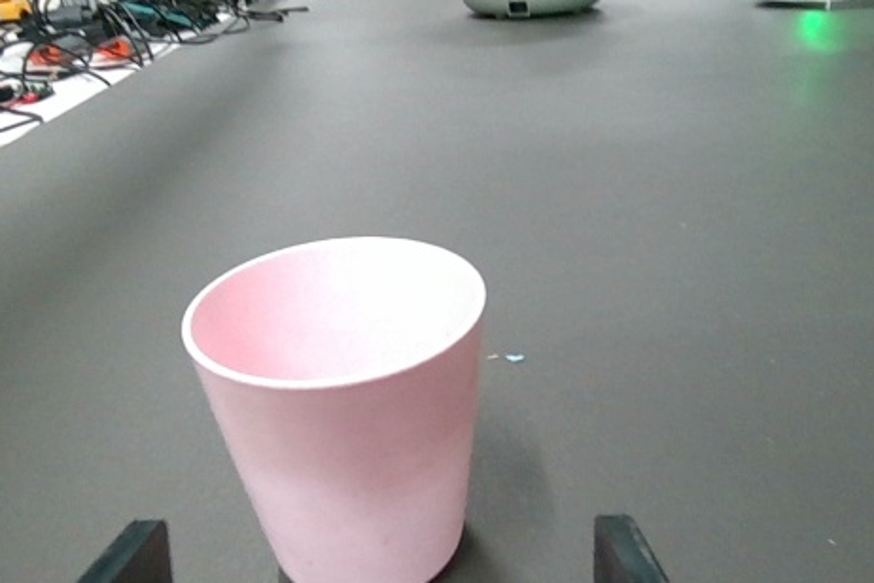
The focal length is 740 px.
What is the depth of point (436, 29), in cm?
114.8
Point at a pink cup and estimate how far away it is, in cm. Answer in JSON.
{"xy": [337, 349], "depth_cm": 22.4}
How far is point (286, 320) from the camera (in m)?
0.22
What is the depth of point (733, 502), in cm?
22.2
